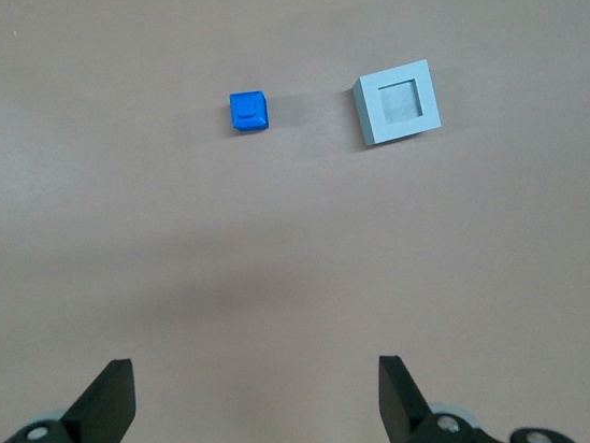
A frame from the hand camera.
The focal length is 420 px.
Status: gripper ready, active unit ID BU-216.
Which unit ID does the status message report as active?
The active unit ID is BU-216.
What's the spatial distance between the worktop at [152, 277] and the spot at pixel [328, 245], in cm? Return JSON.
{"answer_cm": 28.3}
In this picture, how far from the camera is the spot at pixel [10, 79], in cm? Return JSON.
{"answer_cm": 61.9}
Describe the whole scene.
A plain greyish-beige surface is seen from above with two blue objects on it. A small, bright blue block sits to the left of a larger, pale blue square piece with a recess in its top. Two black gripper fingers reach in from the bottom corners.
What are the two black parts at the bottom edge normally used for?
Gripping and picking up objects
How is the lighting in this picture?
Soft and fairly dim, with faint shadows
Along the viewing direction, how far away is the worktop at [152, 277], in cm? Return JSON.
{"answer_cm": 65.2}
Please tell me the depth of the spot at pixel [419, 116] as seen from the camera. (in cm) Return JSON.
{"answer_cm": 55.0}
